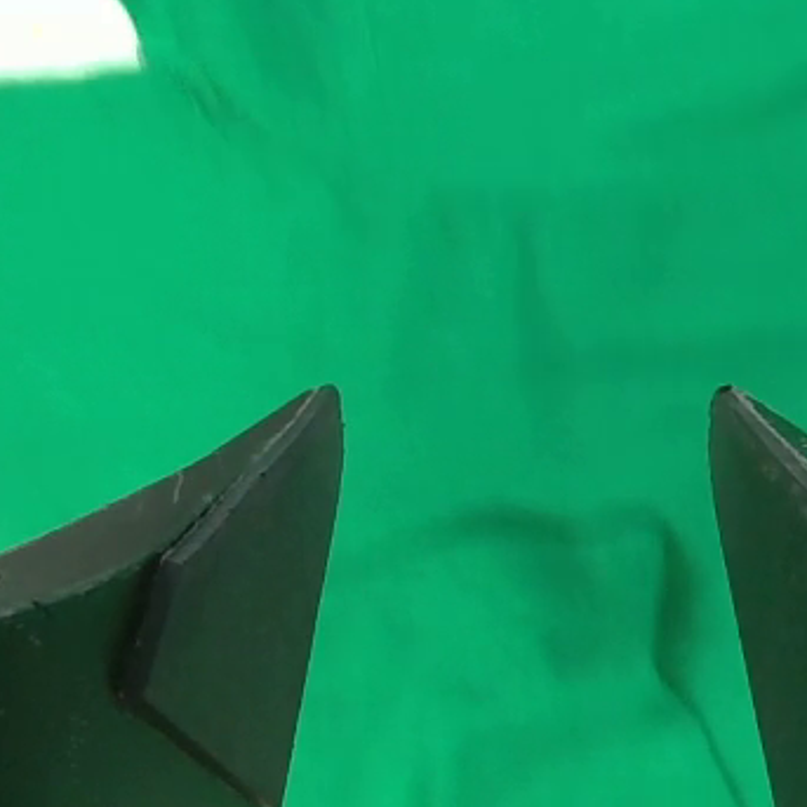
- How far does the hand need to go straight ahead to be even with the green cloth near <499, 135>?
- The green cloth near <499, 135> is 111 millimetres ahead.
